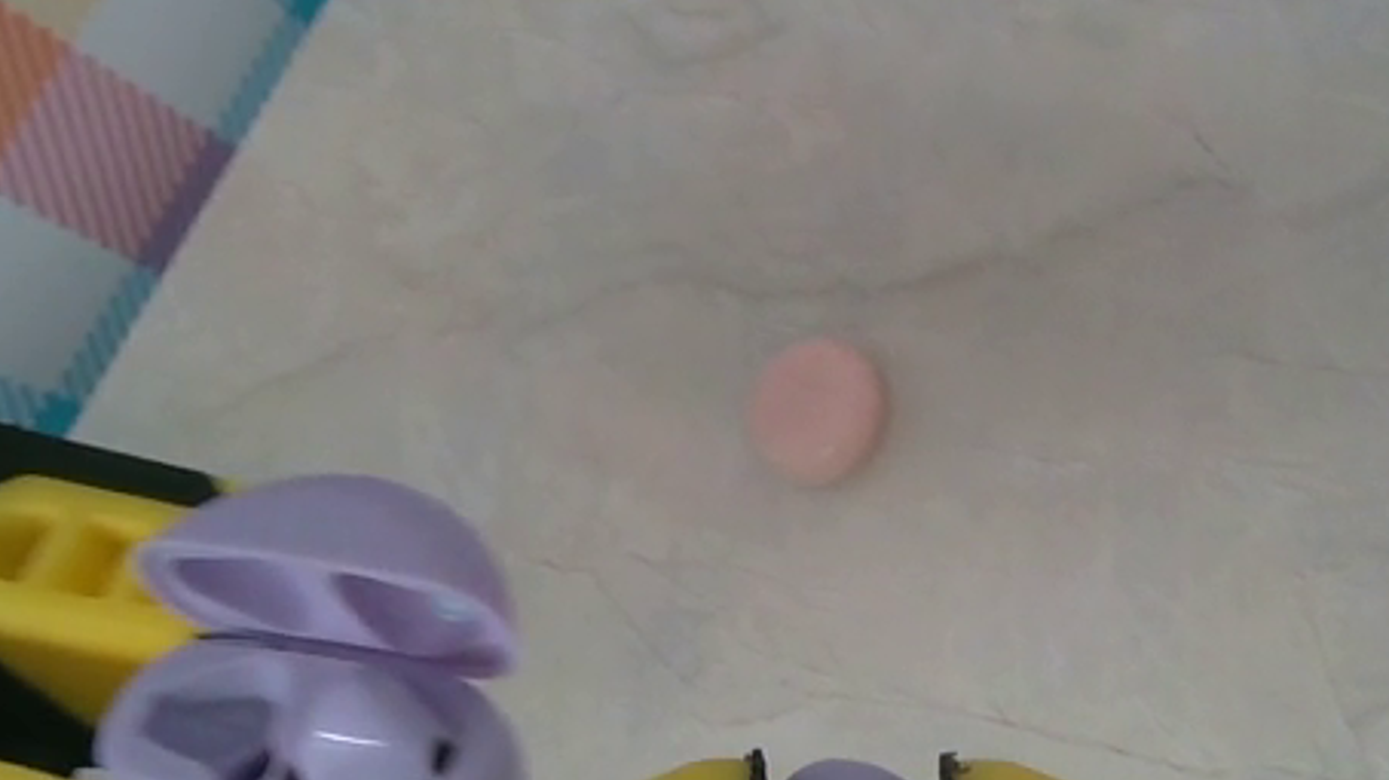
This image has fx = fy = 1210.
The true width of the lid at pixel [335, 561] is 0.8 inches.
The overall length of the lid at pixel [335, 561] works out to 1.6 inches.
In the real scene, the lilac charging case at pixel [319, 723] and the lid at pixel [335, 561] are separated by 0.7 inches, point to point.
